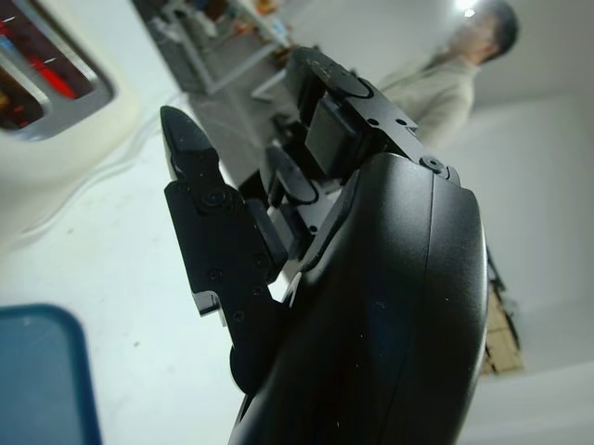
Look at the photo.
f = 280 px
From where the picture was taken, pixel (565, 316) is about 235 cm away.
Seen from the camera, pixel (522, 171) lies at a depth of 236 cm.
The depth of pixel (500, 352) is 234 cm.
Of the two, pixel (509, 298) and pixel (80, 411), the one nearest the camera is pixel (80, 411).
